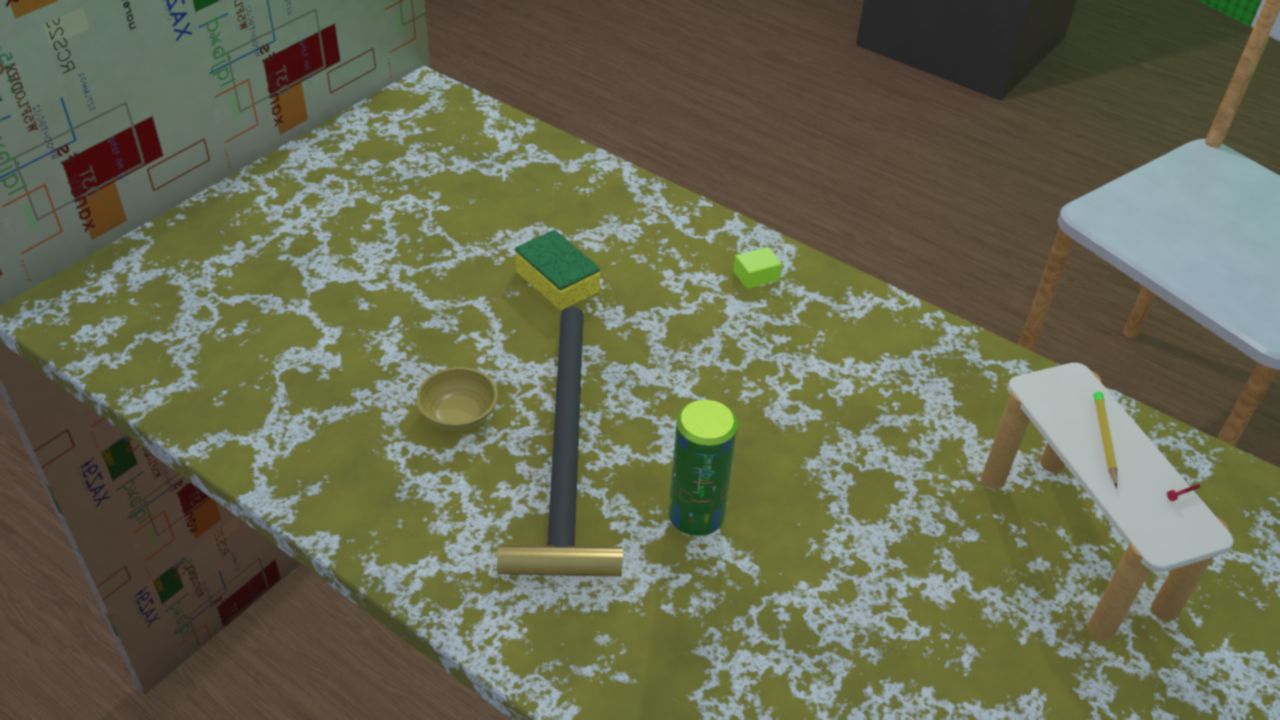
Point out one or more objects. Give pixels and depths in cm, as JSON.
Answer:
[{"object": "pencil", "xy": [1106, 436], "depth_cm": 106.6}, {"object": "block", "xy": [757, 267], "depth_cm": 137.5}]

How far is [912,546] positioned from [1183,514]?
0.235 meters

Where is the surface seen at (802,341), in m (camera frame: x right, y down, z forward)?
(0.176, -0.020, 1.327)

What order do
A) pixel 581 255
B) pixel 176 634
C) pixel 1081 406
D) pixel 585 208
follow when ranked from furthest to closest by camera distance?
pixel 176 634 > pixel 585 208 > pixel 581 255 > pixel 1081 406

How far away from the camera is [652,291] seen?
4.515 ft

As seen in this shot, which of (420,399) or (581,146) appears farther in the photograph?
(581,146)

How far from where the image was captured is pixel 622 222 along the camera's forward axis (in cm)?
146.4

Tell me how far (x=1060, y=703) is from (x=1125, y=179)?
130.3 centimetres

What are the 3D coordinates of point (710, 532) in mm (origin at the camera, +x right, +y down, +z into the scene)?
(65, 159, 1127)

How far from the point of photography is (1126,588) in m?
1.014

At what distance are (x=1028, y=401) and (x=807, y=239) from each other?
159.4cm

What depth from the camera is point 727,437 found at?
104.4 cm

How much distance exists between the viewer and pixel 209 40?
4.542ft

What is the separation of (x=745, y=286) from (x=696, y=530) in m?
0.364

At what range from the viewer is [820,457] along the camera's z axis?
120.7cm

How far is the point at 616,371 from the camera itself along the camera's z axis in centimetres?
128.2

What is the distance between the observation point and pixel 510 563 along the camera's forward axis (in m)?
1.075

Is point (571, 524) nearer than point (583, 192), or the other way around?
point (571, 524)
